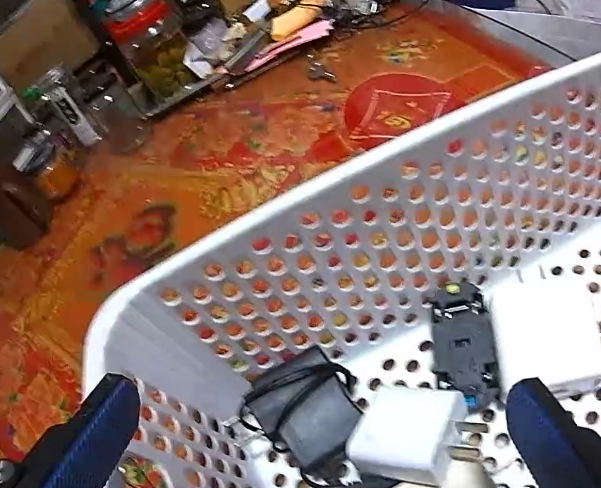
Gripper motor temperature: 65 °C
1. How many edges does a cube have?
A cube has 12 edges.
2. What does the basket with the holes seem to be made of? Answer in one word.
Plastic
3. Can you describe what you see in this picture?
A white basket full of small holes holds a few chargers and other small items, on an orange-red patterned surface with jars and clutter in the background.
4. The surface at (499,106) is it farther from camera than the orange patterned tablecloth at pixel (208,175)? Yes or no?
no
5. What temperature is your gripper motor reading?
It reads 65 °C.
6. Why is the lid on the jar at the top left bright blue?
It isn't blue; it's red.
